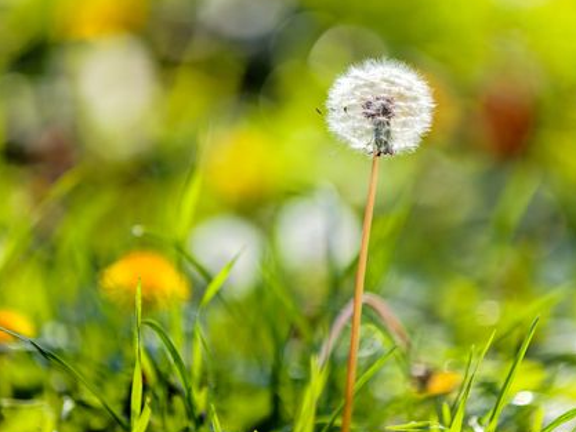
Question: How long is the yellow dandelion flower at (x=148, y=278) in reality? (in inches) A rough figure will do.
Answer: My estimate is 2 in.

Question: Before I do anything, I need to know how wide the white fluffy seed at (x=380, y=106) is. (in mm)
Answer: Probably around 40 mm.

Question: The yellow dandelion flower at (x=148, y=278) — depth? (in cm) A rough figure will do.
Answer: Somewhere near 82 cm.

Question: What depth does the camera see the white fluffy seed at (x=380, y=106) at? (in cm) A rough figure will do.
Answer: The camera is 60 cm from the white fluffy seed at (x=380, y=106).

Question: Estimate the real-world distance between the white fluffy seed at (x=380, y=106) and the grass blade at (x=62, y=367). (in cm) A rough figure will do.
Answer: ~16 cm

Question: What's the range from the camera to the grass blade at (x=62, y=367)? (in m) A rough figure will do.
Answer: Maybe 0.63 m.

